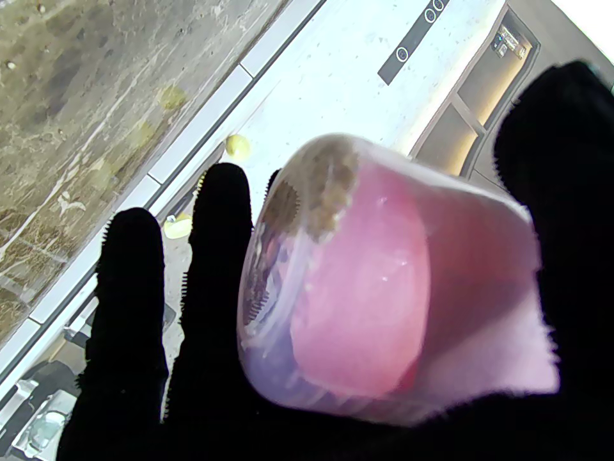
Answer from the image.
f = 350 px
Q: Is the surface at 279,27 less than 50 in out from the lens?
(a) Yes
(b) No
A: a
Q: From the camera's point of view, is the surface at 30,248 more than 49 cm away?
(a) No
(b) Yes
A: a
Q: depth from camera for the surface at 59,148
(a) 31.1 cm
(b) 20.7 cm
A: b
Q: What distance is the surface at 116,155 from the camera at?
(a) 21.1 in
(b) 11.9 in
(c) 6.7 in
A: b
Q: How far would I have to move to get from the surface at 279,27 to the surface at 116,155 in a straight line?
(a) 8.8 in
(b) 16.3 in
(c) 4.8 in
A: b
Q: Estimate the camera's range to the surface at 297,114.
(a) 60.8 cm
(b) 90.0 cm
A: a
